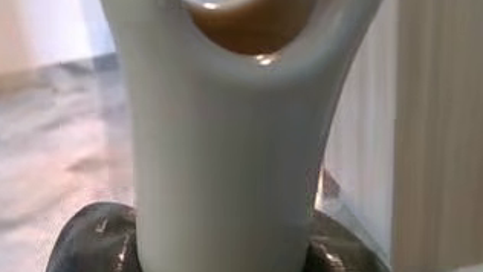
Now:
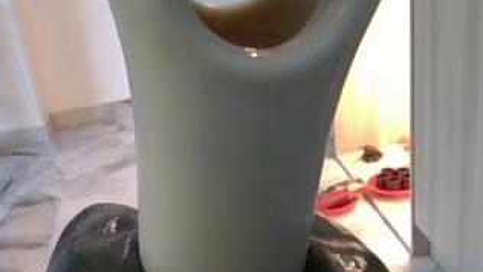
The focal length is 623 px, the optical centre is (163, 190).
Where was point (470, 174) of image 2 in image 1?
[365, 116]
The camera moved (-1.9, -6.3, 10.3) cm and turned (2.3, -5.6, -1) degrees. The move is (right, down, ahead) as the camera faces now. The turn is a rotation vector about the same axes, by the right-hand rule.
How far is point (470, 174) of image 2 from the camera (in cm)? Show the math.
Match in image 1: (365, 116)
Lens distortion: small
Corrected for the turn = (365, 116) rotated by (-2.3, 5.6, 1) degrees = (435, 143)
Disparity in x = 435 - 470 = -35 px
Pixels from centre = 435 - 163 = 272 px
Depth = (focal length * move right - pixels from centre * move ahead) / disparity = (623 * (-1.9) - 272 * 10.3) / (-35) = (-1183.7 - 2801.6) / (-35) = -3985.3 / (-35) = 113.9 cm
